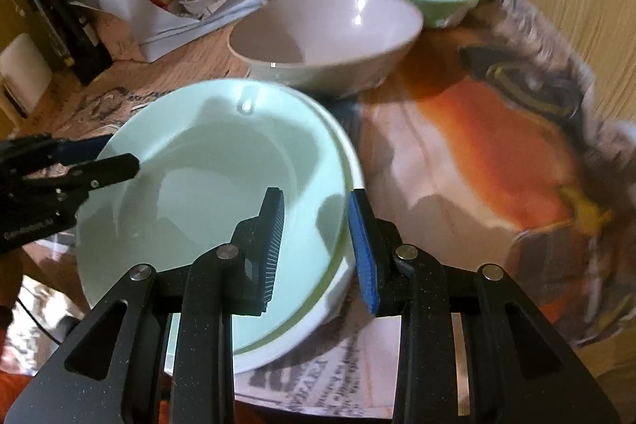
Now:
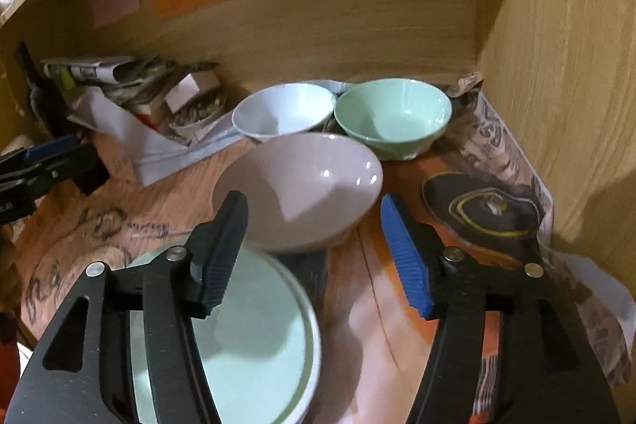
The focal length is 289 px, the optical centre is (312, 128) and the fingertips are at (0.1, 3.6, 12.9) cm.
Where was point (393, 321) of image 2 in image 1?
[444, 173]
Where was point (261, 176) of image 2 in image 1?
[281, 29]
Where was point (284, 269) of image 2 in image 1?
[315, 103]
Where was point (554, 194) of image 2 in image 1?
[594, 71]
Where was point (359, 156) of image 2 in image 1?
[393, 7]
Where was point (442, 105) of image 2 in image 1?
out of view
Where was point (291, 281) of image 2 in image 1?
[325, 116]
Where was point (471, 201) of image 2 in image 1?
[508, 71]
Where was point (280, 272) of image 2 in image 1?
[310, 107]
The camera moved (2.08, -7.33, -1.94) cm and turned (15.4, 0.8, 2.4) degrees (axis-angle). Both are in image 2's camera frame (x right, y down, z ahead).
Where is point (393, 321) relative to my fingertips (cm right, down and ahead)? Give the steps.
In image 1: (444, 173)
Lens distortion: too large to triangulate
Estimated depth ≈ 16.8 cm
Right of the camera ≈ 5.8 cm
Down from the camera ≈ 14.0 cm
From the fingertips = (right, down, depth) − fingertips = (5.8, 14.0, 16.8) − (0.1, 3.6, 12.9) = (5.7, 10.4, 3.9) cm
Would the fingertips close on that exact spot? no
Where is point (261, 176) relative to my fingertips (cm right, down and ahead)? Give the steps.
In image 1: (281, 29)
Lens distortion: too large to triangulate
Estimated depth ≈ 30.6 cm
Right of the camera ≈ -5.6 cm
Down from the camera ≈ 5.2 cm
From the fingertips = (right, down, depth) − fingertips = (-5.6, 5.2, 30.6) − (0.1, 3.6, 12.9) = (-5.7, 1.6, 17.7) cm
Would the fingertips close on that exact spot? no
